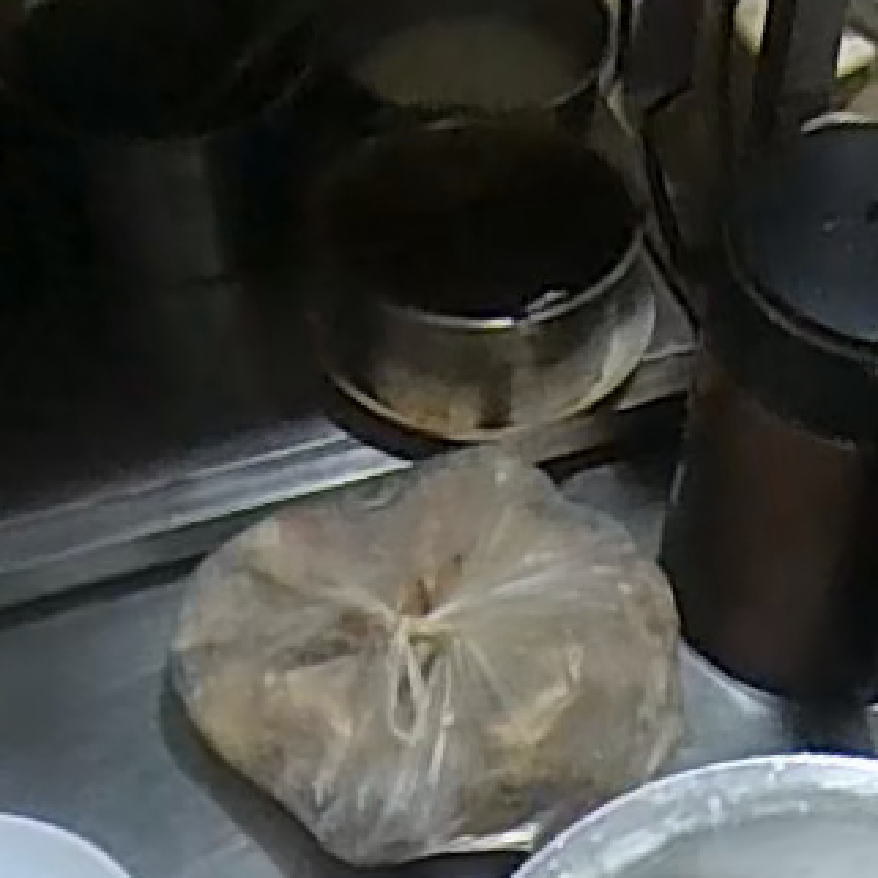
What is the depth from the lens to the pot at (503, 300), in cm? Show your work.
Edge pixels: (310, 280), (653, 280)
True span across the line of sight: about 17.2 cm
Span in the image = 653 - 310 = 343 px
Focal length: about 1590 px
Depth = focal length * true span / span in the image = 1590 * 17.2 / 343 = 79.7 cm
